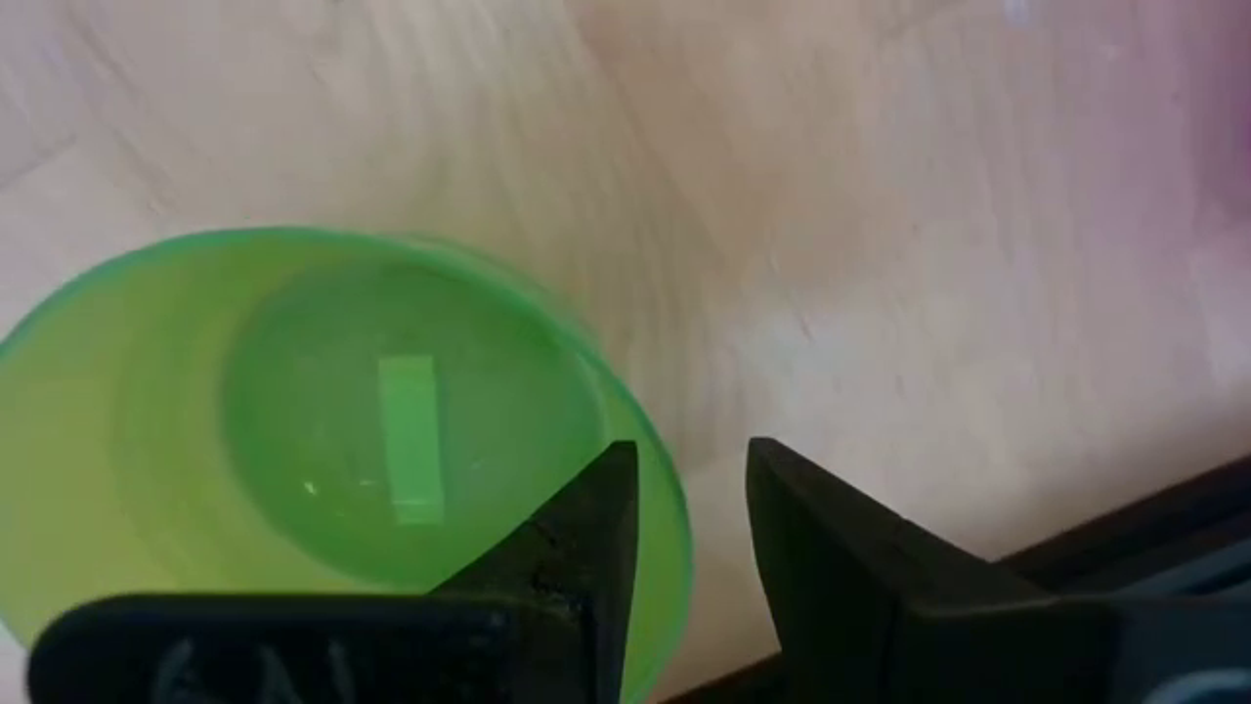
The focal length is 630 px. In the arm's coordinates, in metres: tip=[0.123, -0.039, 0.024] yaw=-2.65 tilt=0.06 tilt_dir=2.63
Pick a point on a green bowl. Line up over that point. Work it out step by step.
Green bowl: at (352, 423)
Going straight down, the gripper lands at: (670, 376)
Error right in the image ~ -0.069 m
Error up in the image ~ -0.008 m
Image right, in the arm's axes = (cos(yaw), sin(yaw)) = (cos(-2.65), sin(-2.65)) = (-0.882, -0.472)
Image up, in the arm's axes = (-sin(yaw), cos(yaw)) = (0.472, -0.882)
Move = error right * image right + error up * image up = -0.069 * (-0.882, -0.472) + (-0.008) * (0.472, -0.882) = (0.057, 0.040) m
Goal = tip + move = (0.123, -0.039) + (0.057, 0.040) = (0.180, 0.001) m
Distance to move = sqrt(0.057**2 + 0.040**2) = 0.070 m
Lined up already (within 0.02 m)? 0.070 >= 0.02, so no
